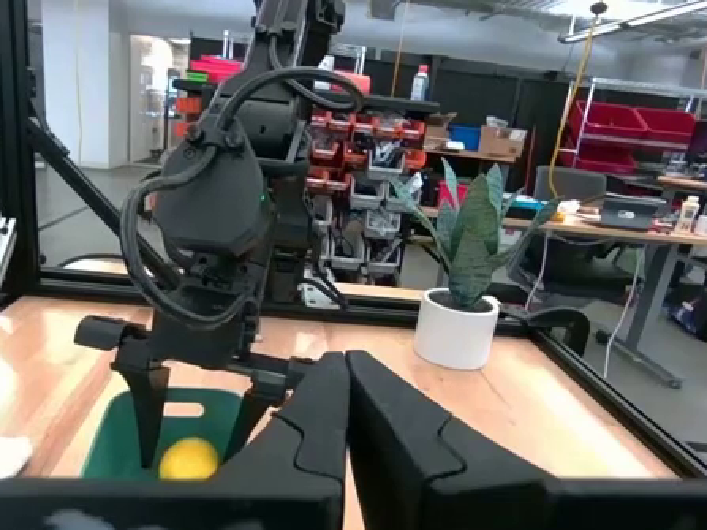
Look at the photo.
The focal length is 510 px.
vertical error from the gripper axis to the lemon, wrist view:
Down 184 mm
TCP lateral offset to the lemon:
Left 86 mm
